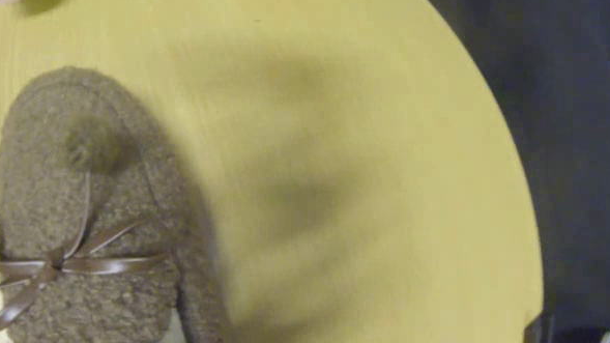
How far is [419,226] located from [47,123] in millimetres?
241

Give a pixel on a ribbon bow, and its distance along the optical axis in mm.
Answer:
(50, 268), 79 mm

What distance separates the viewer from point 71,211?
3.61 inches

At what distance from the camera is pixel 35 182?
0.307ft

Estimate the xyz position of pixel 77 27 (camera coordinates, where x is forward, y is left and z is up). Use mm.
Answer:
(189, 154, 134)

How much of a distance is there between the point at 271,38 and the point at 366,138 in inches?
4.46

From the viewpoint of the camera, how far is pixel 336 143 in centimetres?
23.5

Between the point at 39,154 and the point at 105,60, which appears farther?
the point at 105,60

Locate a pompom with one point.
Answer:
(91, 145)

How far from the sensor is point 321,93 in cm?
24.7

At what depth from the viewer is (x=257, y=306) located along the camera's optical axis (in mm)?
173

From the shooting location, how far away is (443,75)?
1.092ft

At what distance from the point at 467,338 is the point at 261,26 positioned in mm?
338

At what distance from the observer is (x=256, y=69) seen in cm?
23.2

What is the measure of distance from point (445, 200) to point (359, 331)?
0.139 m

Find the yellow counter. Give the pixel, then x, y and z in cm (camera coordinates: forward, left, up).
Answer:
(349, 156), at (23.6, -3.1, 1.2)

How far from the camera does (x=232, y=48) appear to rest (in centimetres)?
23.2

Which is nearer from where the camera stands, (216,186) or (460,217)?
(216,186)

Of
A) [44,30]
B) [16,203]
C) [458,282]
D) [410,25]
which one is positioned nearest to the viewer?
[16,203]

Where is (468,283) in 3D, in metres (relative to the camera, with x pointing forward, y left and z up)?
(0.250, -0.144, -0.098)

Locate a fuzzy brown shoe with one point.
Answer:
(86, 229)
